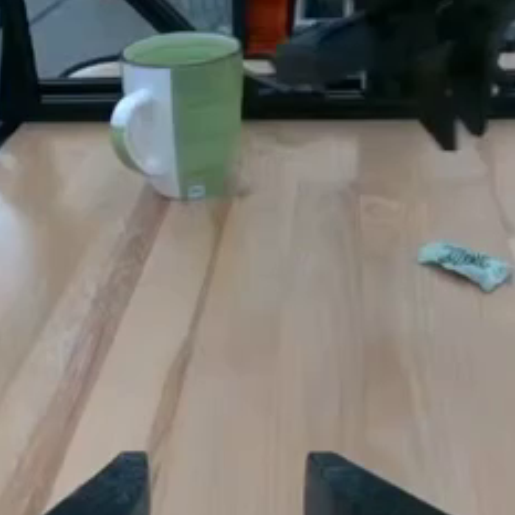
To protect a centred gripper from the mug, on which side should a bumper pad go, right or left?

left

Sliding the mug straight sideways out of the frame, which way is the longer trip, left or right?

right

